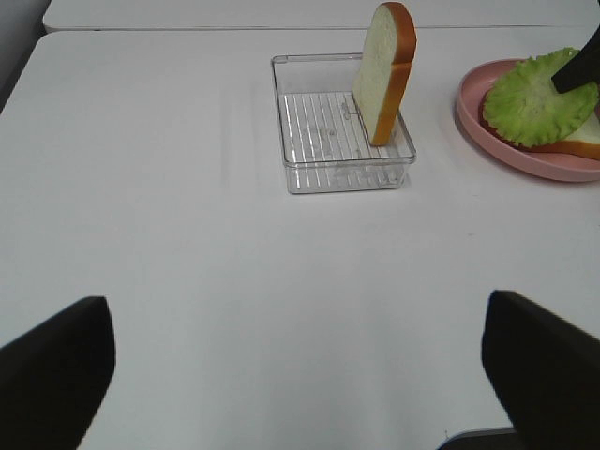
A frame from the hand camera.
Question: In normalised coordinates running from -1 at the left edge to +1 at the right edge, is the plate at (x=553, y=166)'s horizontal coordinate negative or positive?
(A) positive
(B) negative
Answer: (A)

Question: Hand placement for shoving the bread slice at (x=390, y=42) away from the gripper: right or left side of it, from the camera's view?
(A) left
(B) right
Answer: (A)

